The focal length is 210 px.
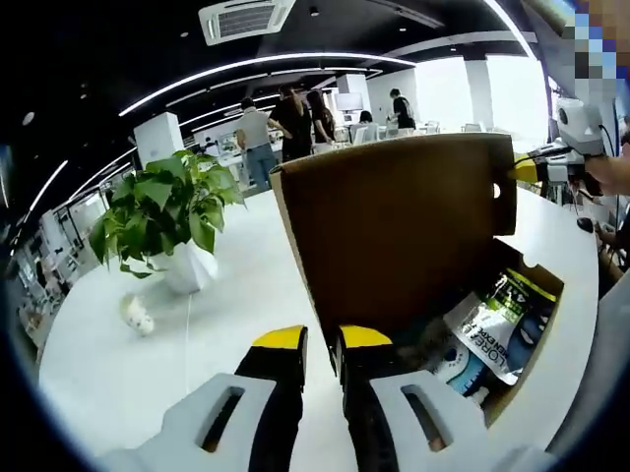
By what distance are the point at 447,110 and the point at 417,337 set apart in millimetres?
5700

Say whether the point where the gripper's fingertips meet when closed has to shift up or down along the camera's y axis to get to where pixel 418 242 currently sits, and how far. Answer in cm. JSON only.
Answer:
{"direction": "up", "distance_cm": 4.3}

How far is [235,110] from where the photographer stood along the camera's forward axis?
5.18 metres

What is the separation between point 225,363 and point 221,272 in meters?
0.25

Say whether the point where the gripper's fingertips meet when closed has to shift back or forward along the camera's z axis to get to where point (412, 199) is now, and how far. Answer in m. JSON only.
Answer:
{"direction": "forward", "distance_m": 0.033}

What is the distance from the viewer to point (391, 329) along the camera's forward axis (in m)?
0.20

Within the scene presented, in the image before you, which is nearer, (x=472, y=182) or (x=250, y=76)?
(x=472, y=182)

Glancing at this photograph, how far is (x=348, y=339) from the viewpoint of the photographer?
0.09m

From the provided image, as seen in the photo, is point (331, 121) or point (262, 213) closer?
point (262, 213)

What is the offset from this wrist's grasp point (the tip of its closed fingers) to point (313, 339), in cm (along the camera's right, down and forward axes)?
(-1.1, 10.3, 15.1)

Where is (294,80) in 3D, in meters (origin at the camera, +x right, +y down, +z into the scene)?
(-0.827, -4.582, 4.903)

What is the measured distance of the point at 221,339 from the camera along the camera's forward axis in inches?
11.35

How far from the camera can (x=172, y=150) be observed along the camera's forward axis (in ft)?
12.30

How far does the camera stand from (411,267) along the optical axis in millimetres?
179

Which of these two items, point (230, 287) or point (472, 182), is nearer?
point (472, 182)

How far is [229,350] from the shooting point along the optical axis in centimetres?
26.9

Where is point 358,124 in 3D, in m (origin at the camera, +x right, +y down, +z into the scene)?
(0.616, -1.877, 3.165)

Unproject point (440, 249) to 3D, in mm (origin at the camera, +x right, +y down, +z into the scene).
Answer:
(121, 15, 189)

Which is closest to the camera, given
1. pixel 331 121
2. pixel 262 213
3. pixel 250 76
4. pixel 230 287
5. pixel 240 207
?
pixel 230 287

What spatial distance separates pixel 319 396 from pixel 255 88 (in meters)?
6.50

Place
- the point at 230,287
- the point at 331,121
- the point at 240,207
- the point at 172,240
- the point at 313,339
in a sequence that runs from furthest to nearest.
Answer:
1. the point at 331,121
2. the point at 240,207
3. the point at 230,287
4. the point at 172,240
5. the point at 313,339

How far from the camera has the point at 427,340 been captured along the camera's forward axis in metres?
0.18

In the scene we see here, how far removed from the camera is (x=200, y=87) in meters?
3.25

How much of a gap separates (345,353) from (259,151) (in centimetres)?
276.3

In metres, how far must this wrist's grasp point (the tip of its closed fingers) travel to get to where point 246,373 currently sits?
0.07

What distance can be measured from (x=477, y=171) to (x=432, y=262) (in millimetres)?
124

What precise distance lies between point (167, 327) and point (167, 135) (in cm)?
531.3
